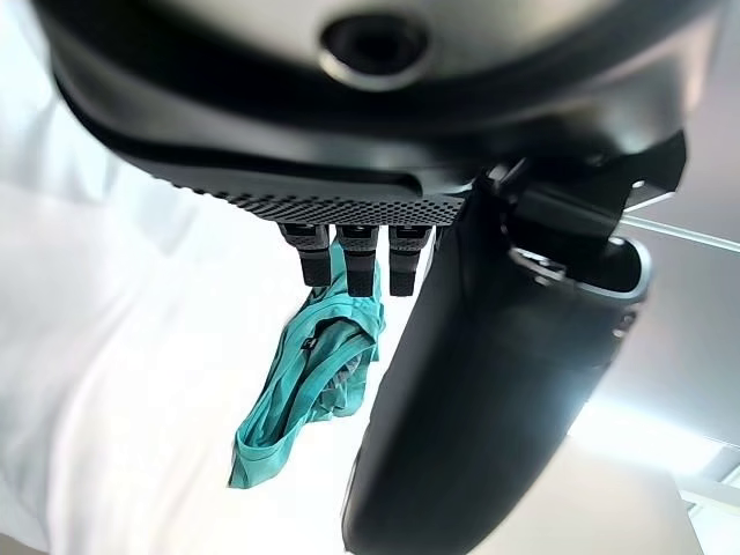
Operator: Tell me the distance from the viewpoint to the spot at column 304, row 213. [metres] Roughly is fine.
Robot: 0.09 metres
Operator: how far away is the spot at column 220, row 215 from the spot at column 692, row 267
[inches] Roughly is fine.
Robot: 53 inches
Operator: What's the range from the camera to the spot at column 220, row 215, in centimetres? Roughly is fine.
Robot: 26 centimetres
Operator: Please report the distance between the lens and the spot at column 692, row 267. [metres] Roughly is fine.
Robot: 1.07 metres
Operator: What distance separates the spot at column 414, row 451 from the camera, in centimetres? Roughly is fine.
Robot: 7 centimetres
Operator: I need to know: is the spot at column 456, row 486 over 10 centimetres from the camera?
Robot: no
